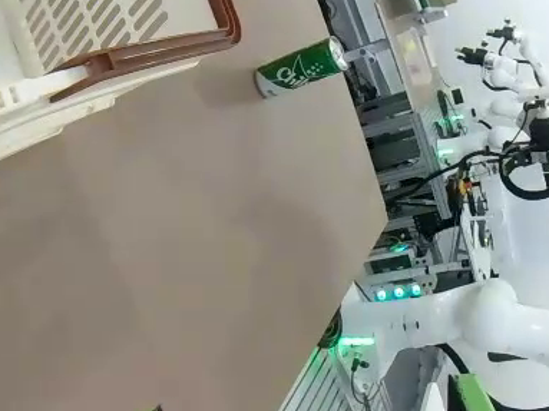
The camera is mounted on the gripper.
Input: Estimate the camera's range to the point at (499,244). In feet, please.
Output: around 8.9 ft
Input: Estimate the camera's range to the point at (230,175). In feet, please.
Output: around 2.2 ft
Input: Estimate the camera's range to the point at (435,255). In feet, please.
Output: around 8.6 ft
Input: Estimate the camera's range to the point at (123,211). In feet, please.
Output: around 1.6 ft
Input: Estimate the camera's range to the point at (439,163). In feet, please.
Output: around 7.6 ft
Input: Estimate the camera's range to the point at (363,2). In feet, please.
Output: around 11.3 ft
